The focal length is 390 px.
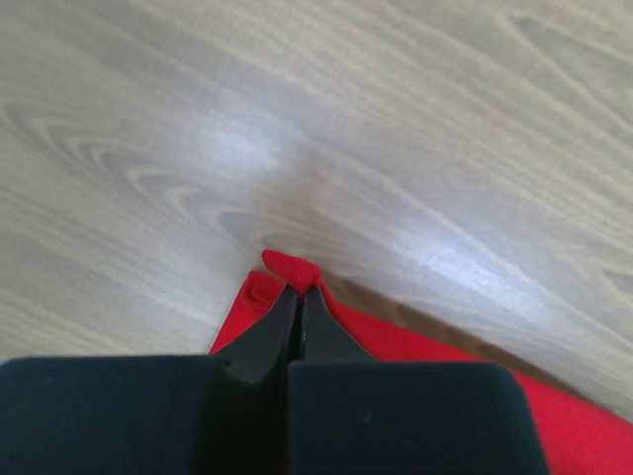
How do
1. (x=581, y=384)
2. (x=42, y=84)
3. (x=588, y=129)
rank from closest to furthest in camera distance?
1. (x=42, y=84)
2. (x=588, y=129)
3. (x=581, y=384)

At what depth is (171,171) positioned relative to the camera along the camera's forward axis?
20.3cm

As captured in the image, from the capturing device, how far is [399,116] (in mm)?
207

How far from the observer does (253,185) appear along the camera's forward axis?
0.207 m

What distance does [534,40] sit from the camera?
20.7 centimetres

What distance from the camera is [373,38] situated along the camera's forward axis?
20.0 cm

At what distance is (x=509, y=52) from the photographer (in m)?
0.207

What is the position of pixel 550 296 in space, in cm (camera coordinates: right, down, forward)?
(13.9, 3.2, 23.0)

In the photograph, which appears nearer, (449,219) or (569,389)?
(449,219)

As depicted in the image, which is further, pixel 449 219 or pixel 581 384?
pixel 581 384

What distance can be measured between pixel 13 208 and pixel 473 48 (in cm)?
25.6

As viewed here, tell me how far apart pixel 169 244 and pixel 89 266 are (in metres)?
0.044

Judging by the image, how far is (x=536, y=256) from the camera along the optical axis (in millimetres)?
225

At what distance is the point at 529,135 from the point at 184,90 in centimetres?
18.8

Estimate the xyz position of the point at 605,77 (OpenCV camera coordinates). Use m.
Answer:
(0.159, -0.091, 0.213)

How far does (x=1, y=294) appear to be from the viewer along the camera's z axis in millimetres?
205

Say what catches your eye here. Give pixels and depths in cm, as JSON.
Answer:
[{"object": "red nub", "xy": [292, 269], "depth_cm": 14.8}]

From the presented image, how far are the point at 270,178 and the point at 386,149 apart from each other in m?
0.064
